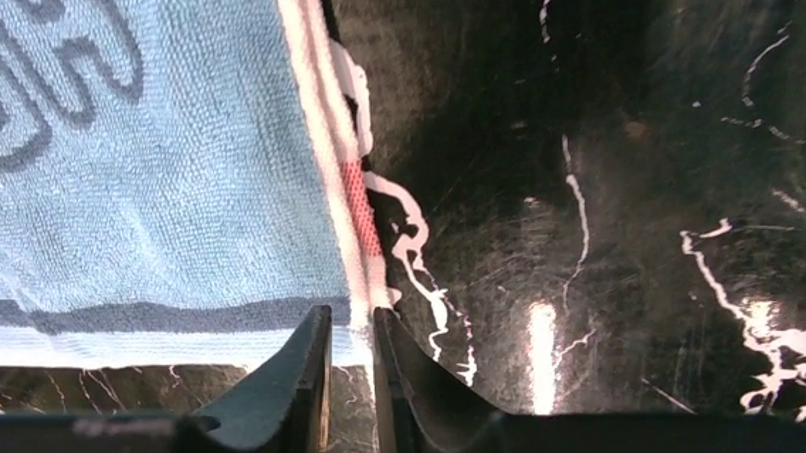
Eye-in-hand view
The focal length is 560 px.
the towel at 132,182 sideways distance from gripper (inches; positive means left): +2.4
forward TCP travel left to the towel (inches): 1.4
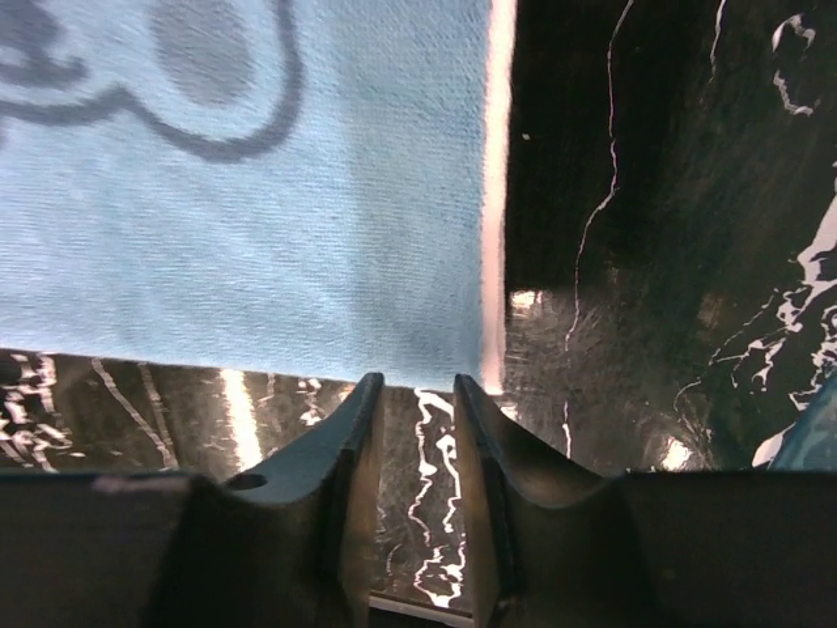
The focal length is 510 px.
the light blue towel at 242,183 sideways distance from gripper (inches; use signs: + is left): +2.0
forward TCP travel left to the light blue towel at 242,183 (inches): 1.8
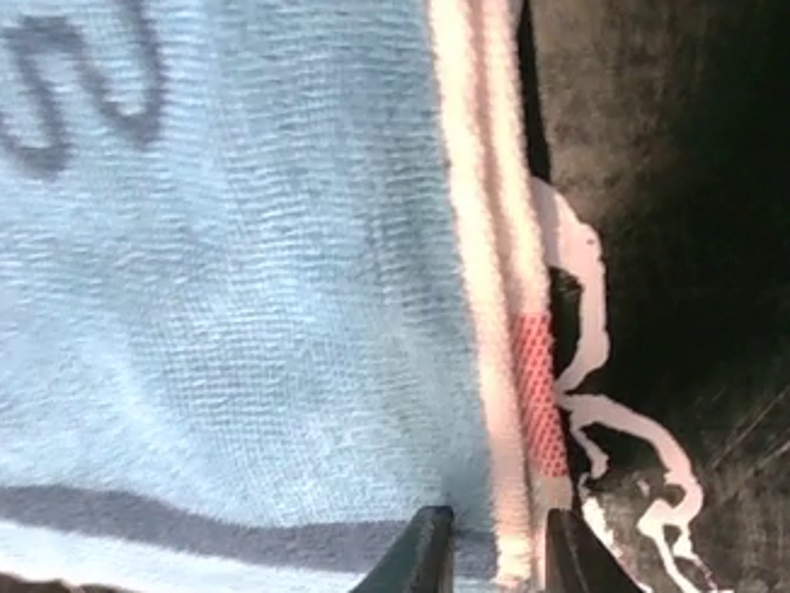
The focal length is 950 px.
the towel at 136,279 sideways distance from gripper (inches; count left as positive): +2.2
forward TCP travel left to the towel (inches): 1.1
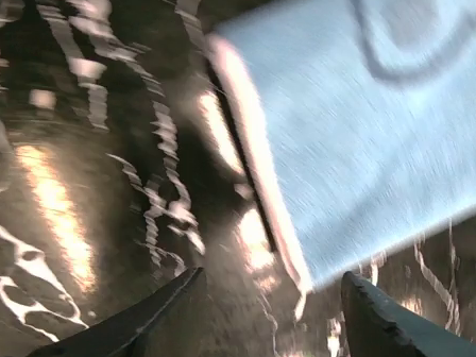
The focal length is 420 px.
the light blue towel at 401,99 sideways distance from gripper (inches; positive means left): -2.2
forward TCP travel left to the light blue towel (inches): 3.3
